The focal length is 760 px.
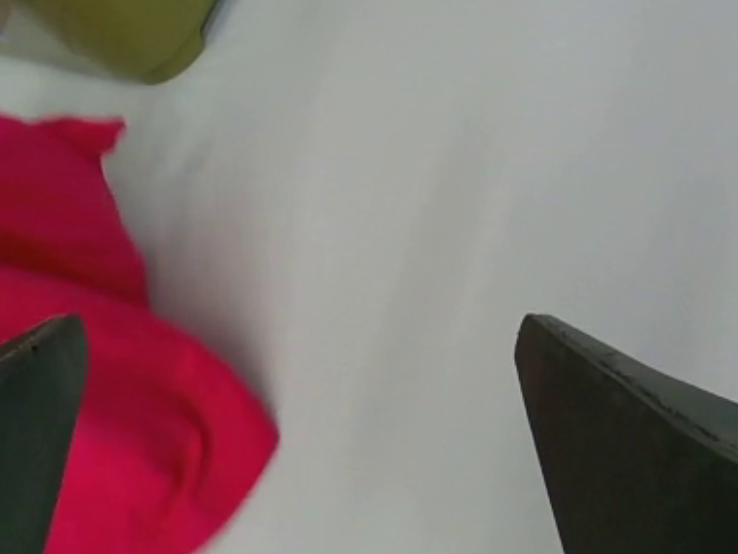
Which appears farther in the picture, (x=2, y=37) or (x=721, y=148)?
(x=2, y=37)

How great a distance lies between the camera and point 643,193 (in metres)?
0.438

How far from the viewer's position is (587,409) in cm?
12.6

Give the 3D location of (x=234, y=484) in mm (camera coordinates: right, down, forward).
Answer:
(-83, 126, 463)

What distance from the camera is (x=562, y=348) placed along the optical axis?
0.446 feet

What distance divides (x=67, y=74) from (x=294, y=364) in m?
0.411

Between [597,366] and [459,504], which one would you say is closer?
[597,366]

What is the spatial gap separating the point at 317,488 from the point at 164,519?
0.099 metres

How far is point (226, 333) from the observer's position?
523 millimetres

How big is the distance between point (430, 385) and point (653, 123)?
0.200m

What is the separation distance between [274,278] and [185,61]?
0.739 feet

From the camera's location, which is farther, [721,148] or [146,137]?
[146,137]

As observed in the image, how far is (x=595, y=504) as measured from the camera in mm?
123

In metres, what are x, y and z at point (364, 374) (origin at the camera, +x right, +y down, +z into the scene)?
(-0.004, 0.058, 0.470)

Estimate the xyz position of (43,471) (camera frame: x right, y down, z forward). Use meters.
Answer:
(-0.055, 0.032, 0.124)

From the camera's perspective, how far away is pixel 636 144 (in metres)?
0.448

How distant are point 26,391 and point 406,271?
373 mm

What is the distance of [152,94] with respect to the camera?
2.104 ft

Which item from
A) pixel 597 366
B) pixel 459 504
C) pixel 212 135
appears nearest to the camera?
pixel 597 366

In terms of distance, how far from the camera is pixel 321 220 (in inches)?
20.49

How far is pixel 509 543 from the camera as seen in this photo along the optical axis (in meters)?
0.408

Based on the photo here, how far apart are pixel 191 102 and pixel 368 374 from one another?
292 mm

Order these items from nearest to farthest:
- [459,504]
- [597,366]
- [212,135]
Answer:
[597,366] → [459,504] → [212,135]
